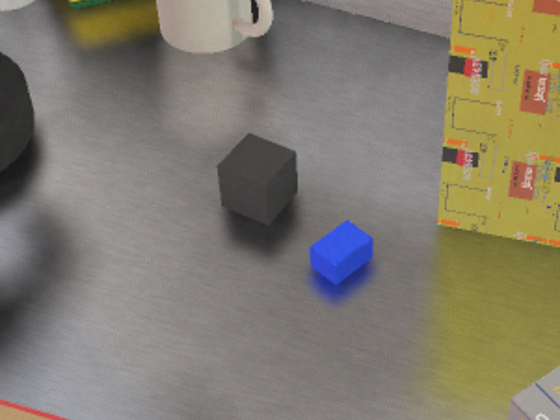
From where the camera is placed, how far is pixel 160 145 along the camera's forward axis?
82.8 cm

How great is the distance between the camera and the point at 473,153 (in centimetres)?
70.7

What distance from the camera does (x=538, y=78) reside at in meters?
0.65

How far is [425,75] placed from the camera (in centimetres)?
87.1
